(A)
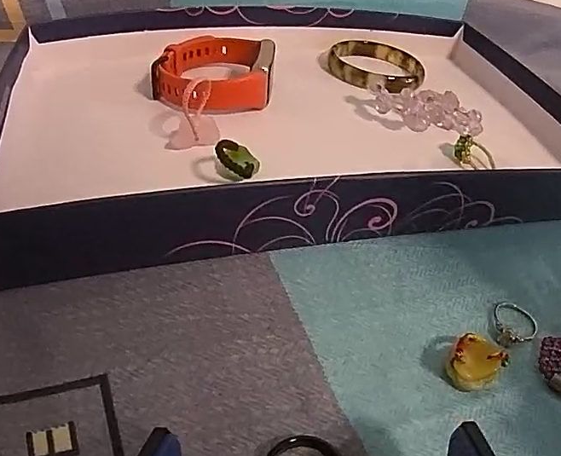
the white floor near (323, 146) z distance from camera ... 24.2cm
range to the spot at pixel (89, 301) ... 16.2cm
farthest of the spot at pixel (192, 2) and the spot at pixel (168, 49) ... The spot at pixel (192, 2)
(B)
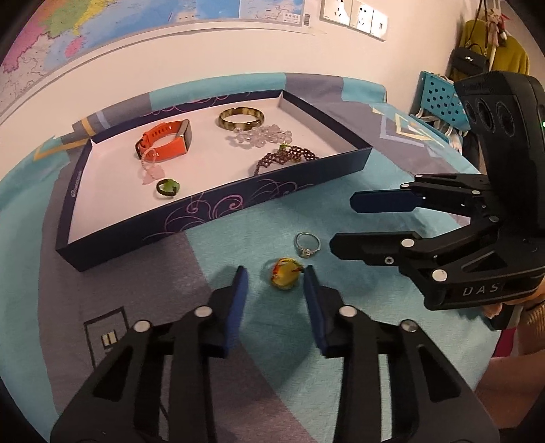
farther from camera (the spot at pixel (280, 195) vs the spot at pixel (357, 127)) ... The spot at pixel (357, 127)
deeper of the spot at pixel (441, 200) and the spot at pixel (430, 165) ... The spot at pixel (430, 165)
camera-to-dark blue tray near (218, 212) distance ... 15.0cm
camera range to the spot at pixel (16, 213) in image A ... 14.3cm
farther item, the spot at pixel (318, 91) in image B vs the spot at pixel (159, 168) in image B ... The spot at pixel (318, 91) in image B
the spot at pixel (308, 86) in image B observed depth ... 37.8cm
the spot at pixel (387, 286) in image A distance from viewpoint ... 18.0cm
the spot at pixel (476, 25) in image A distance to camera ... 43.3cm
